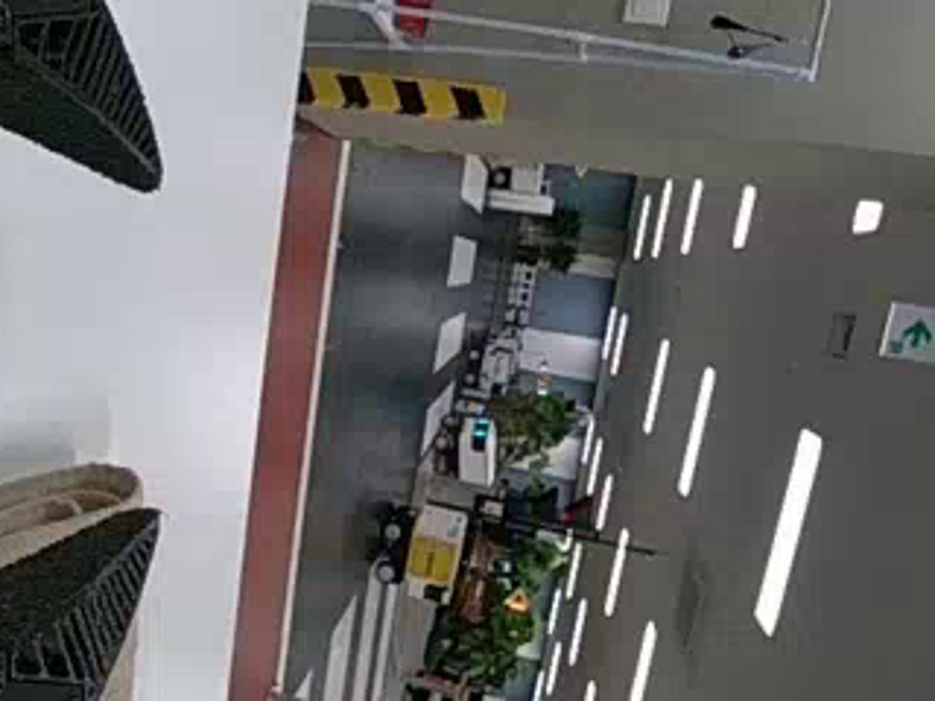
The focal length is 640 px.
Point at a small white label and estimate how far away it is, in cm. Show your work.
Location: (916, 325)
Opposite edges: (913, 361), (922, 307)
Apparent size = √((922 − 913)² + (361 − 307)²) = 55 px
Physical size ≈ 22.5 cm
Depth = focal length × physical size ÷ apparent size = 640 × 22.5 ÷ 55 = 261.8 cm
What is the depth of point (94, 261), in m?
0.31
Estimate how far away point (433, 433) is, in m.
7.41
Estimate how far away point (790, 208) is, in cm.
475.5
